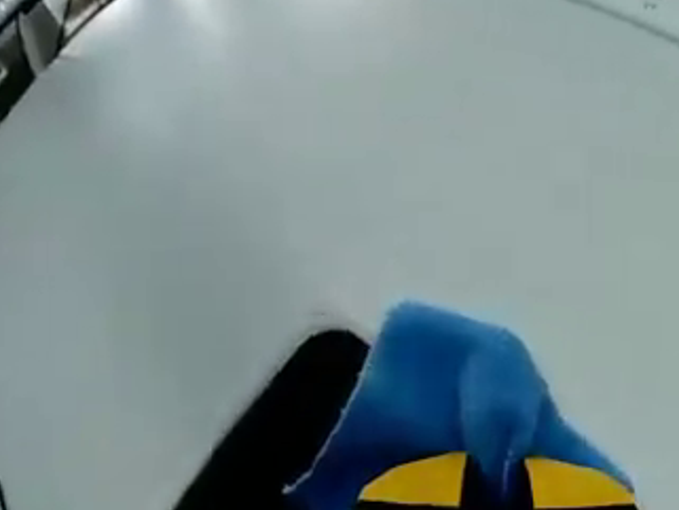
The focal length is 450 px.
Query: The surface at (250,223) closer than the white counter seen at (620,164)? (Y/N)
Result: N
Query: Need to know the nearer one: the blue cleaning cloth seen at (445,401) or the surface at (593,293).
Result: The blue cleaning cloth seen at (445,401)
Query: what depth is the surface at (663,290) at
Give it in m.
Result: 0.128 m
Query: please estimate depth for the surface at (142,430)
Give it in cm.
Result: 17.7 cm
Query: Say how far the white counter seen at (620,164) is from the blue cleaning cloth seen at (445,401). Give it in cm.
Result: 12.4 cm
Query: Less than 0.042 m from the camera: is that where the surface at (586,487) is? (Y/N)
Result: N
